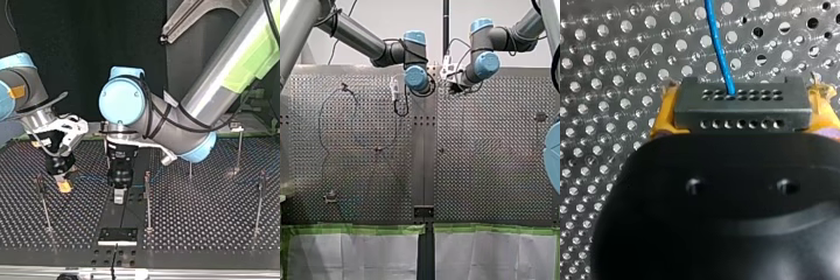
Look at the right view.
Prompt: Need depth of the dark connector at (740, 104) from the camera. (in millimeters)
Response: Roughly 121 millimeters.

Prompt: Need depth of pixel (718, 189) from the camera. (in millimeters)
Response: Roughly 77 millimeters.

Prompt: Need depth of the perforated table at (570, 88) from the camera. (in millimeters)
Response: Roughly 315 millimeters.

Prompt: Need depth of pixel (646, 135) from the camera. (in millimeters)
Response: Roughly 319 millimeters.

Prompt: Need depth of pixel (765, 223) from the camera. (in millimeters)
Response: Roughly 68 millimeters.

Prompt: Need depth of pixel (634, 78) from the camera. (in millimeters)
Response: Roughly 299 millimeters.

